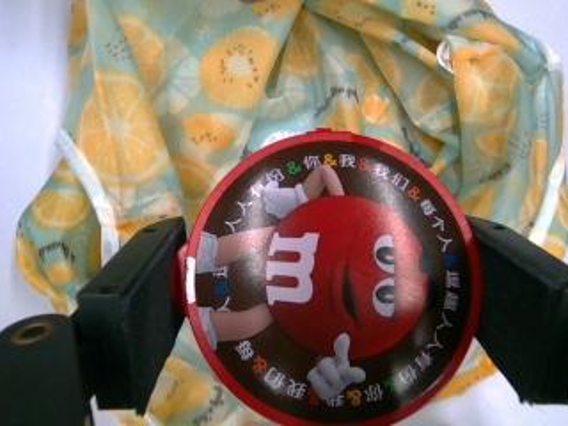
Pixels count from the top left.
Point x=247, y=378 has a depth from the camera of 7.0 centimetres.
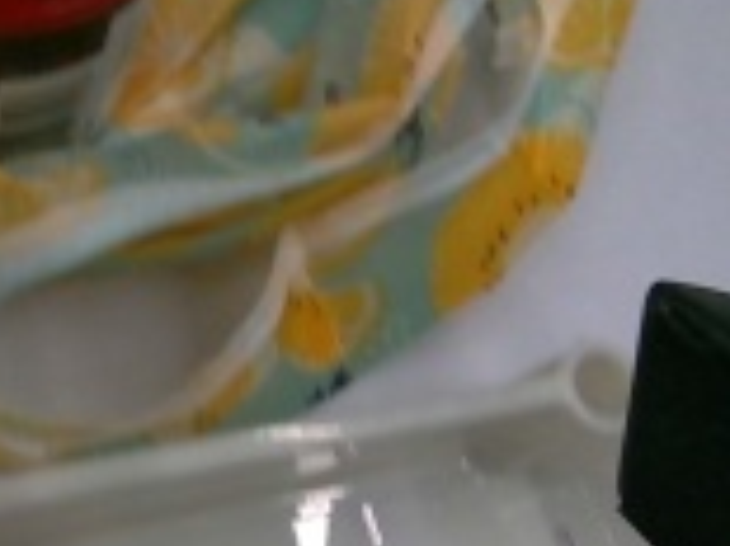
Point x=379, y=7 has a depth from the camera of 18.9 centimetres.
